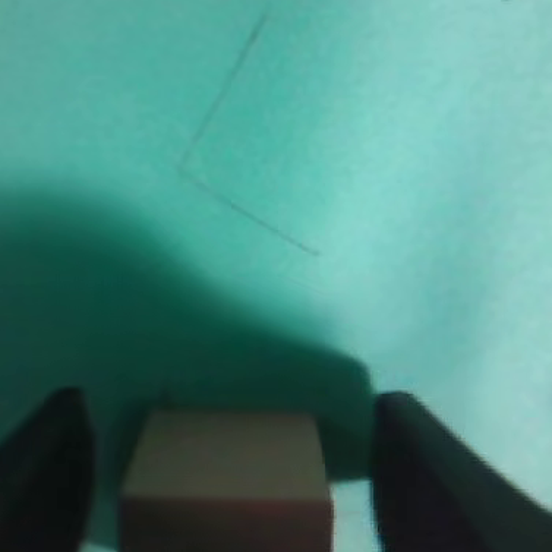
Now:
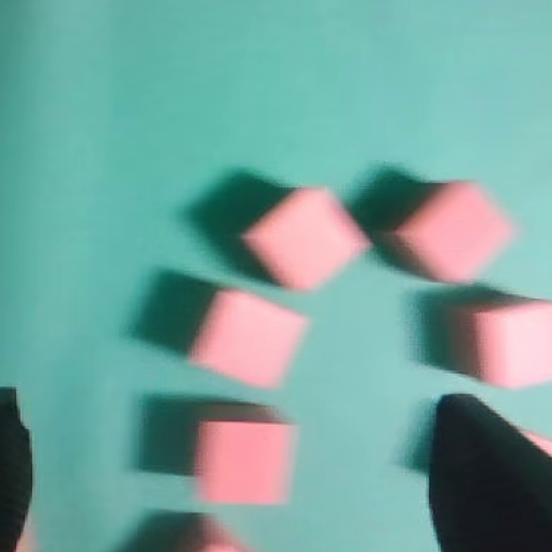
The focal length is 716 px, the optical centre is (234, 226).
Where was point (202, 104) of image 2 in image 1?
out of view
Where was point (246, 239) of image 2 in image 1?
out of view
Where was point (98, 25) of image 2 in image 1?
out of view
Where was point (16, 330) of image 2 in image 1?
[343, 27]
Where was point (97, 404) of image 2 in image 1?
[475, 242]
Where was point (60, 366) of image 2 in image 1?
[418, 136]
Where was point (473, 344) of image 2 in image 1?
out of view
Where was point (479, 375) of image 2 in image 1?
out of view
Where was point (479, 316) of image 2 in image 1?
out of view
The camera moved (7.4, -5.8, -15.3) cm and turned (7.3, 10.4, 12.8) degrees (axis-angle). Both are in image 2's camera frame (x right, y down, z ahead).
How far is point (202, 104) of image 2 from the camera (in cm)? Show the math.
In image 1: out of view, so can't triangulate
Depth by eye ≈ 28.8 cm
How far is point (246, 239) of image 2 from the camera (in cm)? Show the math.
In image 1: out of view, so can't triangulate
Depth by eye ≈ 28.8 cm
